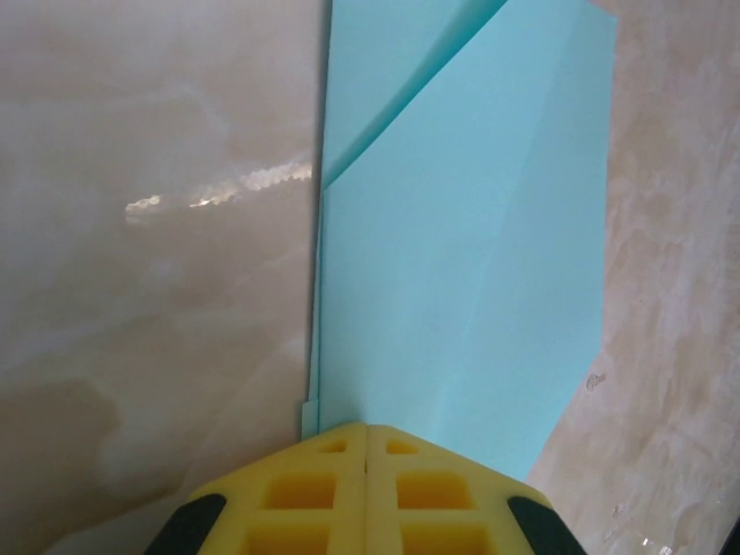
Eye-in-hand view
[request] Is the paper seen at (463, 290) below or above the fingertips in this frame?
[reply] Above
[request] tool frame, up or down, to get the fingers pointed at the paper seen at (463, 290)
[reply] Up
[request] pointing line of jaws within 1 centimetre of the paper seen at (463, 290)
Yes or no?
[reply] No
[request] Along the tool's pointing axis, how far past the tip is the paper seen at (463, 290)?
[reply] About 2.6 centimetres
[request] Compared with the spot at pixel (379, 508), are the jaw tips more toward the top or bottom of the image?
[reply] Top
